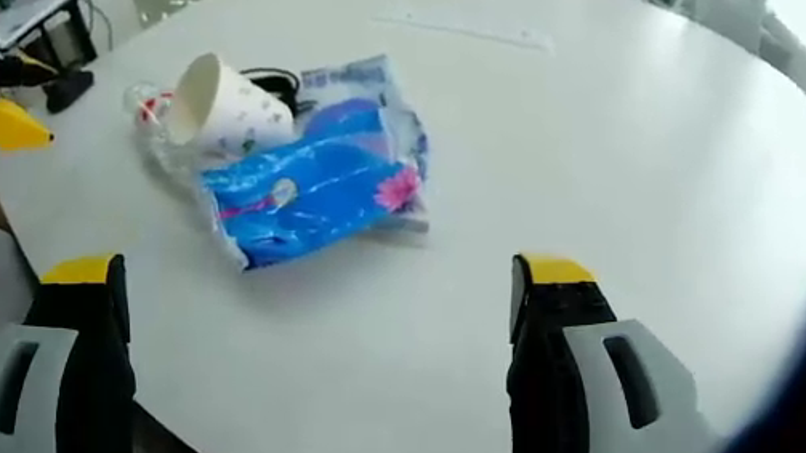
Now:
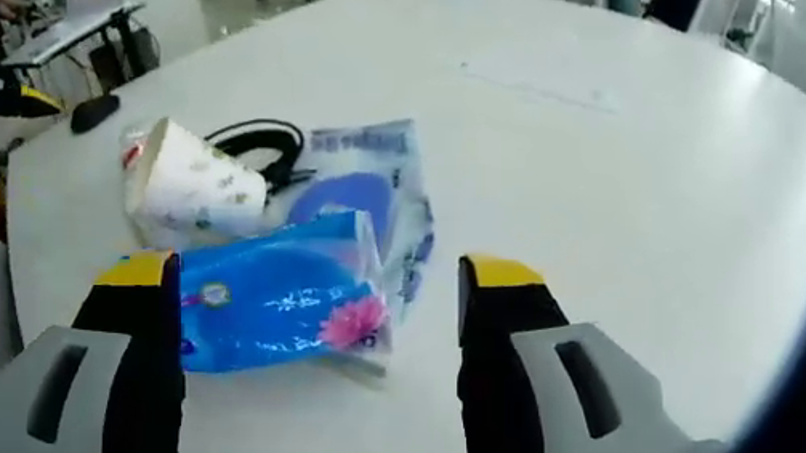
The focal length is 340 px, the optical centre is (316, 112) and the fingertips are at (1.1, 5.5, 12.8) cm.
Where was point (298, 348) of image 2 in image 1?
[364, 216]
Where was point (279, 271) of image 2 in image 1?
[331, 162]
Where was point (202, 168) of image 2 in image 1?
[247, 93]
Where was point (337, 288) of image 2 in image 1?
[379, 167]
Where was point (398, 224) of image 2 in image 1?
[397, 129]
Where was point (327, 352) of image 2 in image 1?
[381, 219]
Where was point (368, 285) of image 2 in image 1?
[400, 162]
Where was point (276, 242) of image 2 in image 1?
[323, 140]
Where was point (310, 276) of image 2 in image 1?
[356, 162]
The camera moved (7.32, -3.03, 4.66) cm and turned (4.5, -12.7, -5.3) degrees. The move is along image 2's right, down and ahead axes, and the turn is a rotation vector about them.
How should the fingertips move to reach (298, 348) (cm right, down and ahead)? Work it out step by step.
Same point in image 1: (364, 216)
Lens distortion: large, but it mostly cancels out here
With the camera's turn undone = (364, 216) rotated by (-4.5, 12.7, 5.3) degrees = (435, 261)
Shift in x = 435 − 298 = 137 px
Pixels from centre = 435 − 316 = 119 px
Depth = (focal length × move right − pixels from centre × move ahead) ÷ shift = (340 × 7.32 − 119 × 4.66) ÷ 137 = (2488.8 − 554.54) ÷ 137 = 1934.26 ÷ 137 = 14.1 cm
Right of the camera ≈ -0.9 cm
Down from the camera ≈ 11.9 cm
Offset = (right, down, depth) − fingertips = (-0.9, 11.9, 14.1) − (1.1, 5.5, 12.8) = (-2.0, 6.4, 1.3) cm
Would closing now pinch that exact spot? no
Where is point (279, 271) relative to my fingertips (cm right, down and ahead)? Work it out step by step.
Same point in image 1: (331, 162)
Lens distortion: small
With the camera's turn undone = (331, 162) rotated by (-4.5, 12.7, 5.3) degrees = (403, 197)
Shift in x = 403 − 279 = 124 px
Pixels from centre = 403 − 316 = 87 px
Depth = (focal length × move right − pixels from centre × move ahead) ÷ shift = (340 × 7.32 − 87 × 4.66) ÷ 124 = (2488.8 − 405.42) ÷ 124 = 2083.38 ÷ 124 = 16.8 cm
Right of the camera ≈ -2.0 cm
Down from the camera ≈ 8.5 cm
Offset = (right, down, depth) − fingertips = (-2.0, 8.5, 16.8) − (1.1, 5.5, 12.8) = (-3.1, 3.0, 4.0) cm
Would closing now pinch that exact spot? no
